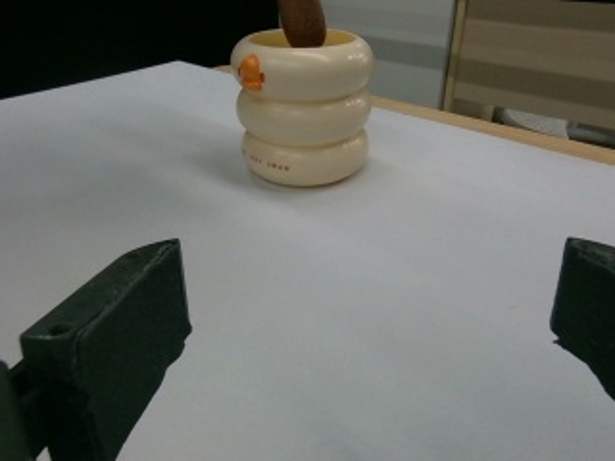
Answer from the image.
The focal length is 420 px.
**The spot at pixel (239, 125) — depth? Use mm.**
I'd estimate 435 mm.

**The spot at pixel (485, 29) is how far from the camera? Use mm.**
Around 1290 mm.

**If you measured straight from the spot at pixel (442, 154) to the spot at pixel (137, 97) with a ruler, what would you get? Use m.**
roughly 0.373 m

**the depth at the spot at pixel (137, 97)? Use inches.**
Somewhere near 20.5 in.

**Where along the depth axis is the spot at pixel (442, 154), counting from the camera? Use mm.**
Looks like 367 mm.

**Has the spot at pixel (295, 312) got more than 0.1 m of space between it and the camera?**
Yes.

